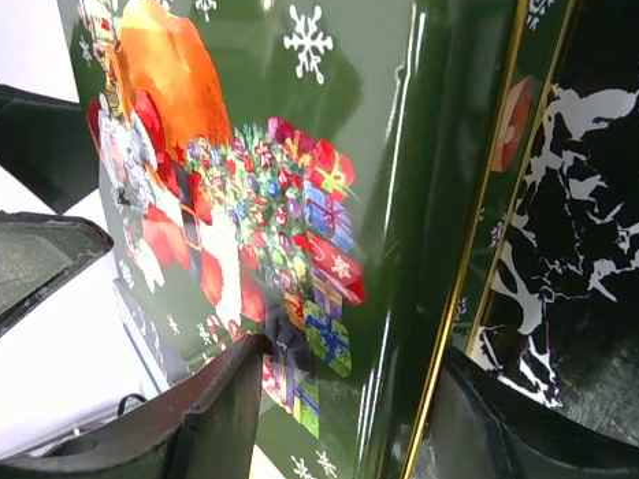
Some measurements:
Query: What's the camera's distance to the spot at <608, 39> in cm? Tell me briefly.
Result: I'd say 10.6 centimeters.
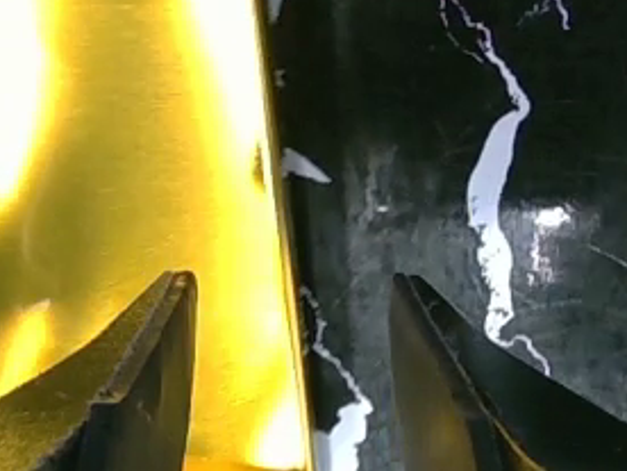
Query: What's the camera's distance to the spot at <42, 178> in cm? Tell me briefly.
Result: I'd say 17.6 centimeters.
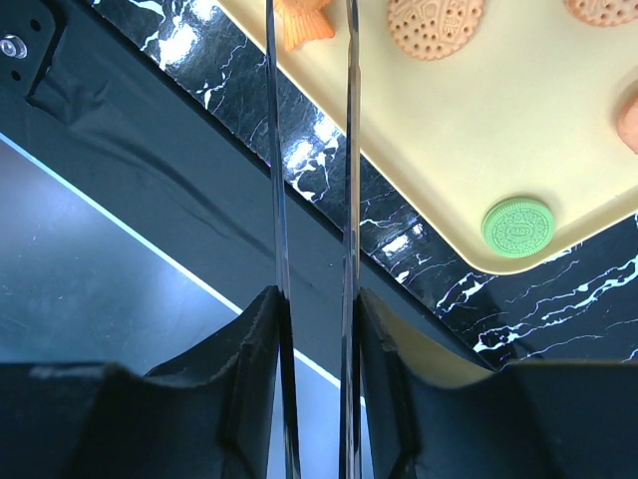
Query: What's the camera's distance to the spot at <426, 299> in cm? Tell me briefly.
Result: I'd say 32.3 centimeters.
